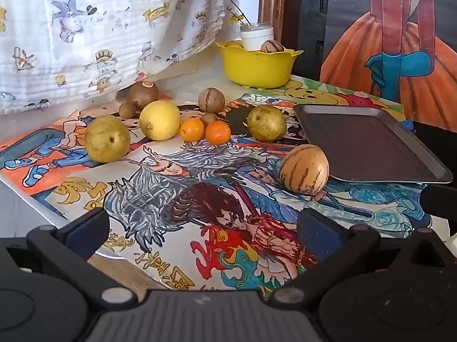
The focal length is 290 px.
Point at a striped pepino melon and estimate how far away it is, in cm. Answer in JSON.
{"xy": [304, 169], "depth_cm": 27.5}
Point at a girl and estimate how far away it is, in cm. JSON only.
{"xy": [407, 23], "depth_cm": 75.6}
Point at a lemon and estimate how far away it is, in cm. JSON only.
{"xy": [159, 120], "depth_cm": 36.8}
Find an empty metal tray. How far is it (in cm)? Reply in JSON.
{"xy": [371, 147], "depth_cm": 40.1}
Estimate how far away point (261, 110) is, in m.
0.391
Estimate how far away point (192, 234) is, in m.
0.210
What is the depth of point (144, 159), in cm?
34.0
